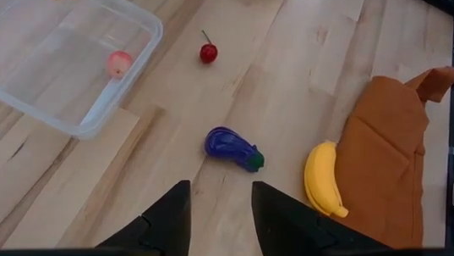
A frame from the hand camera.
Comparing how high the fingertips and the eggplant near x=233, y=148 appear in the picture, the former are lower.
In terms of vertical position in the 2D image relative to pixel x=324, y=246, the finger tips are further up.
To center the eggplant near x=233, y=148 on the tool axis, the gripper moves 3.0cm to the right and 5.1cm down.
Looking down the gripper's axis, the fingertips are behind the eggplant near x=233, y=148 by 19.9cm.
